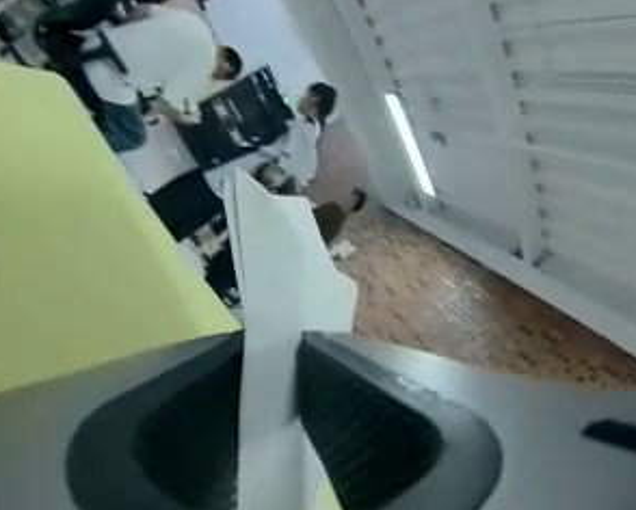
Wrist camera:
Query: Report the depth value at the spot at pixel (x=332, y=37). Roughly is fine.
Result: about 3.3 m
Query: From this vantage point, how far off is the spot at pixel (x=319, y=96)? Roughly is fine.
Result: about 1.8 m
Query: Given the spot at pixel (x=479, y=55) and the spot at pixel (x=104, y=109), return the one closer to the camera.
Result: the spot at pixel (x=104, y=109)
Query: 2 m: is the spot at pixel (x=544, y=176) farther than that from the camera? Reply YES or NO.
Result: YES
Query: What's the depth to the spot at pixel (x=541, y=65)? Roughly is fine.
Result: about 1.8 m
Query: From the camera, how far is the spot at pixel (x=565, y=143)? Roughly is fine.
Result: about 2.1 m
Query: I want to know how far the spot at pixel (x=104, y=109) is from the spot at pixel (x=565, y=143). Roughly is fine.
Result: about 3.0 m
